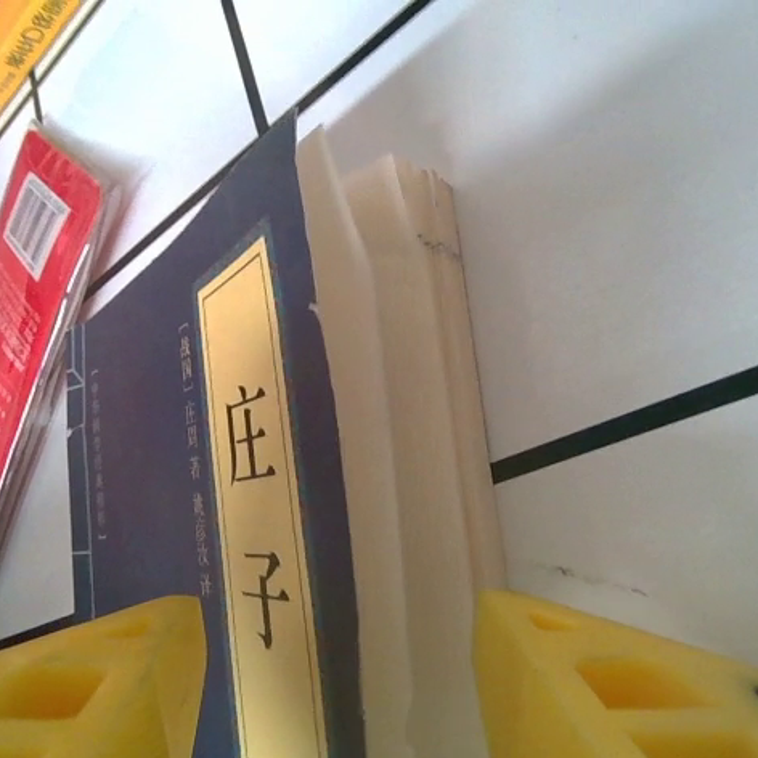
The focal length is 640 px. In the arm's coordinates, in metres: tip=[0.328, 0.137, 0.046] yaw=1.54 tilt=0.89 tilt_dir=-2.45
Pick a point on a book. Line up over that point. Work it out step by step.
Book: at (280, 453)
Spot straight below the gripper: (347, 623)
Gap right in the picture ≈ -0.013 m
Gap up in the picture ≈ 0.026 m
Picture right, in the arm's axes = (cos(yaw), sin(yaw)) = (cos(1.54), sin(1.54)) = (0.031, 1.000)
Picture up, in the arm's axes = (-sin(yaw), cos(yaw)) = (-1.000, 0.031)
Move = gap right × picture right + gap up × picture up = -0.013 × (0.031, 1.000) + 0.026 × (-1.000, 0.031) = (-0.026, -0.012) m
Goal = tip + move = (0.328, 0.137) + (-0.026, -0.012) = (0.302, 0.125) m
Distance to move = √((-0.026)² + (-0.012)²) = 0.029 m
Lined up before moving (within 0.02 m)? 0.029 ≥ 0.02, so no
